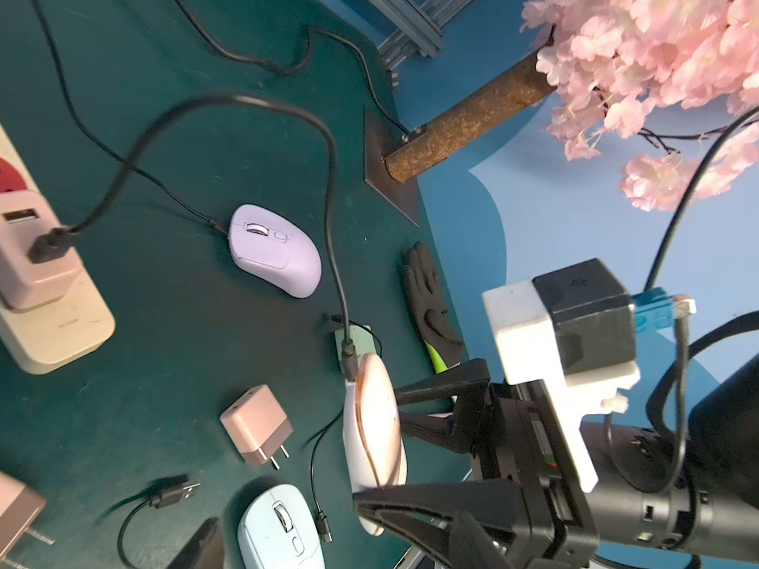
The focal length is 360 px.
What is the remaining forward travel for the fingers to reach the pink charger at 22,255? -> It's 87 mm.
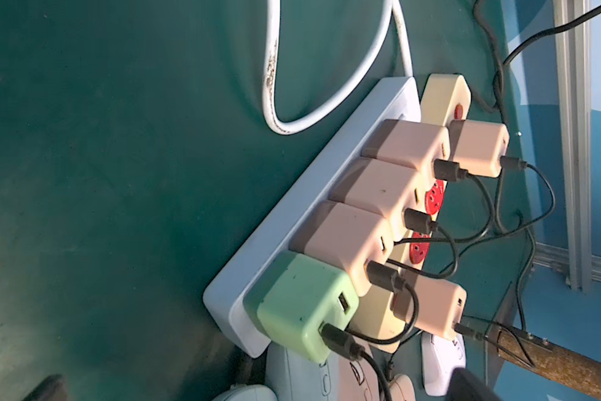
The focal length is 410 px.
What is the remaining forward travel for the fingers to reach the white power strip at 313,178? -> It's 166 mm.
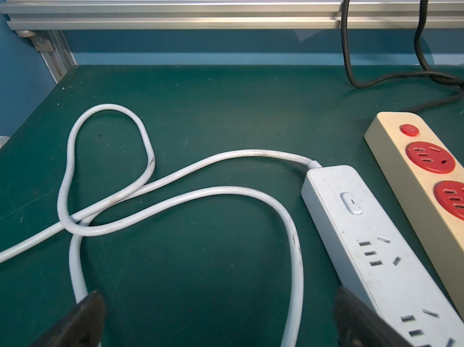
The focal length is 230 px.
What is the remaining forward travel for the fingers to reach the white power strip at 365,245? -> It's 48 mm.
